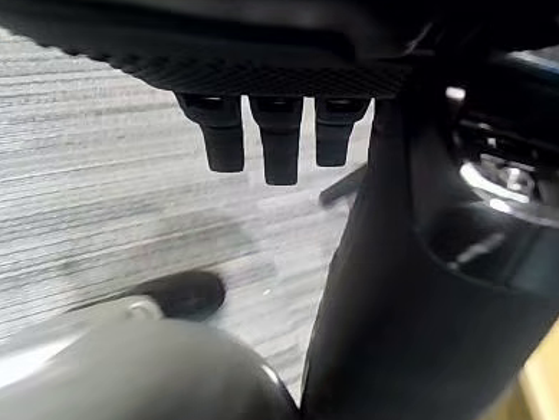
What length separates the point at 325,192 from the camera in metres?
0.612

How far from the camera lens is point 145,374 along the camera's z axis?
0.110 metres

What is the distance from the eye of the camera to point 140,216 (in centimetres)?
55.9

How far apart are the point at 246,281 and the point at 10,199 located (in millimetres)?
285

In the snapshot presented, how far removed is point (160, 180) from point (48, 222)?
12.9 cm

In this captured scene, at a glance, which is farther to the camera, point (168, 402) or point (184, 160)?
point (184, 160)

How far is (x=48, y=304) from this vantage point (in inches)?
21.21

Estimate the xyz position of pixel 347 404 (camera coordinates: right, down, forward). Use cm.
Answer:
(1.2, 3.3, 7.7)

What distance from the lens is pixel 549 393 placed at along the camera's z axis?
14.86 inches

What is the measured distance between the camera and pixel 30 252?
538 mm

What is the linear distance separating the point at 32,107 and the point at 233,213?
265 mm

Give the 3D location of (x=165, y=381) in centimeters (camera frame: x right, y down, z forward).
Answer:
(-2.6, 3.9, 10.8)

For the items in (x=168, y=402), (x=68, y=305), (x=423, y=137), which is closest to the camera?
(x=423, y=137)

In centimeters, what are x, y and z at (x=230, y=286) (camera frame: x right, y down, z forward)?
(-6.0, 9.7, 57.5)

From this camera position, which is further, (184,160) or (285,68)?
(184,160)

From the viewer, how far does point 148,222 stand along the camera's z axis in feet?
1.841

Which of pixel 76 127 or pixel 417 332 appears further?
pixel 76 127

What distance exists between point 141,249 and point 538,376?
0.446 m

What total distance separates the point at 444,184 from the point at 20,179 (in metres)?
0.582

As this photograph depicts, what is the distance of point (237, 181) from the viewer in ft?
1.925

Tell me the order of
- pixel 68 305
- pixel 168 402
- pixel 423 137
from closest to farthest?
1. pixel 423 137
2. pixel 168 402
3. pixel 68 305

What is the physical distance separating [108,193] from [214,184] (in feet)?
0.408

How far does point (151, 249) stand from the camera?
0.560 metres
